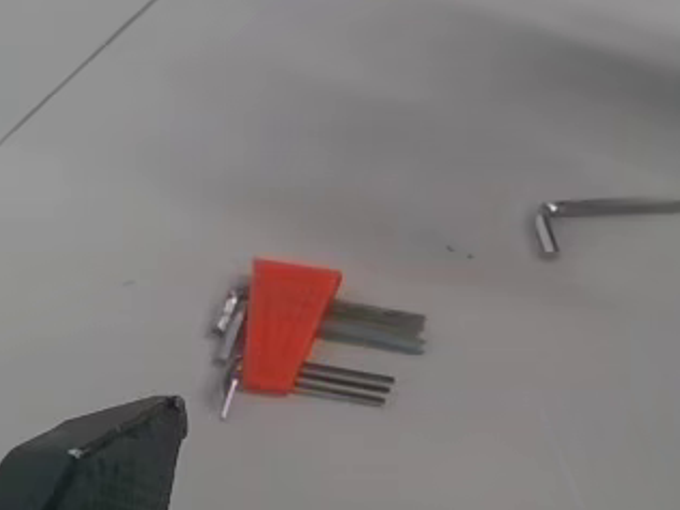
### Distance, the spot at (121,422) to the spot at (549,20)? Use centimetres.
37.3 cm

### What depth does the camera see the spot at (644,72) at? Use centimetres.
39.2 cm

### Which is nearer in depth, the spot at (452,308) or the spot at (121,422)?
the spot at (121,422)

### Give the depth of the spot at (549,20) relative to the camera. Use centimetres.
41.5 cm

